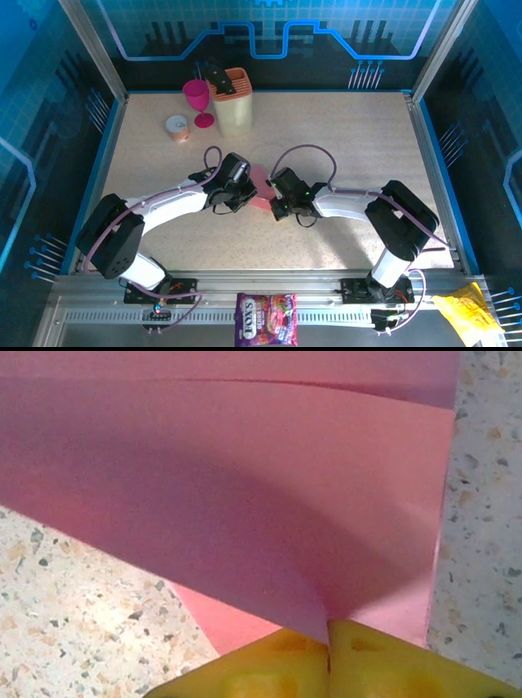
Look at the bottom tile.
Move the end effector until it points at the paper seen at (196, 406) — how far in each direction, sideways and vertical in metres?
left: 0.028 m, up: 0.037 m
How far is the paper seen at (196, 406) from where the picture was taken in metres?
0.104 m
